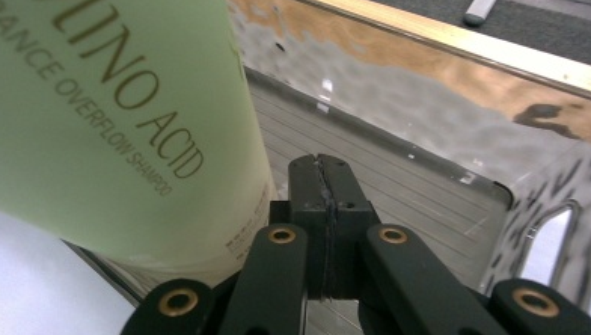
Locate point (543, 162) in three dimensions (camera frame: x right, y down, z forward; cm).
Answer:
(12.0, -0.3, 16.0)

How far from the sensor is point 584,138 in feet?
0.454

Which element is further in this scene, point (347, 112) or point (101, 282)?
point (347, 112)

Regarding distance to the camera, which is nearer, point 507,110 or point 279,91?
point 507,110

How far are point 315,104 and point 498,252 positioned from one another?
0.450ft

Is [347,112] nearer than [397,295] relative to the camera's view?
No

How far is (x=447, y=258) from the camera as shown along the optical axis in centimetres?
17.3

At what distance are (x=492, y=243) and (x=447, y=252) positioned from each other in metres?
0.025

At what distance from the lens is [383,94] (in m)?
0.188

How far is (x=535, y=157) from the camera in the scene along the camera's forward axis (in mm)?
162

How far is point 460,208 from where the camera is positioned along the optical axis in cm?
18.5

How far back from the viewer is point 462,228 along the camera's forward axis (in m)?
0.180

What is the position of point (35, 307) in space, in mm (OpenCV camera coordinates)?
(-143, 76, 176)

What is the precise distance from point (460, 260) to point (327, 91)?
12.6 centimetres

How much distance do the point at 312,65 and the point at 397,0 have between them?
1248 millimetres

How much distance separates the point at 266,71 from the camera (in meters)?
0.240

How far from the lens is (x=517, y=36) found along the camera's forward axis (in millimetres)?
1102
